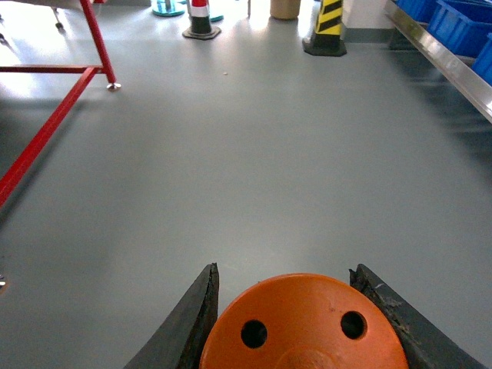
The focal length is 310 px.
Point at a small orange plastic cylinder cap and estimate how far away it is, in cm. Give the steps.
Pixel: (294, 320)
Endpoints: (217, 321), (387, 321)
Size in pixels = 387 - 217 = 170 px
Real size ~ 3.9 cm
Distance from the camera = focal length * real size / size in pixels = 310 * 3.9 / 170 = 7.1 cm
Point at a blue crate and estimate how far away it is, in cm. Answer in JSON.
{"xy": [460, 24], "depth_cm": 168.3}
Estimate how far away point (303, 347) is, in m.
0.065
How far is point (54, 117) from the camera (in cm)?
158.4
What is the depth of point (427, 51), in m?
1.926
